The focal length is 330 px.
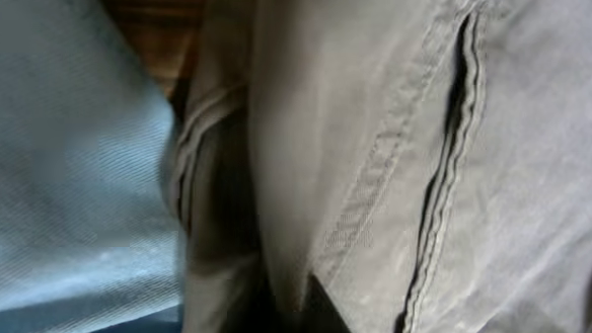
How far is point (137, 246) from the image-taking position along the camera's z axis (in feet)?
0.289

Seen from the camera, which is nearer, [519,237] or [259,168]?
[259,168]

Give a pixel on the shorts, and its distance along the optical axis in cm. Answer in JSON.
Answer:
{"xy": [373, 140], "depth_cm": 10.4}

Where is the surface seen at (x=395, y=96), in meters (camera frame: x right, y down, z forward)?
(0.030, -0.021, 0.099)

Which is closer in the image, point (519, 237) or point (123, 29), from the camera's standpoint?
point (123, 29)

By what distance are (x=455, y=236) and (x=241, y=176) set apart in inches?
3.70

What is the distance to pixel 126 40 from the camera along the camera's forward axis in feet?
0.229

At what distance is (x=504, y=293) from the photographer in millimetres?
158

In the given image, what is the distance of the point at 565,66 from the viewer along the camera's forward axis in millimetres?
111

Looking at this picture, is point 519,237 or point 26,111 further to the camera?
point 519,237

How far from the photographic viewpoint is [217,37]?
0.075 meters

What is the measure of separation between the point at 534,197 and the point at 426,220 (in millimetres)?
54

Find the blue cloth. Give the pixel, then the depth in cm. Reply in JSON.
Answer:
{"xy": [60, 170], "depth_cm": 7.6}

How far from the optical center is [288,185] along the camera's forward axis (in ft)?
0.303

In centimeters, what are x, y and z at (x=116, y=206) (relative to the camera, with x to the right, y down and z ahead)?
(-4.6, 1.0, 8.3)

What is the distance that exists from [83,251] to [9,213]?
0.060ft

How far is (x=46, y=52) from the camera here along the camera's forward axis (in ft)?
0.214

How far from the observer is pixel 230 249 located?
94 millimetres
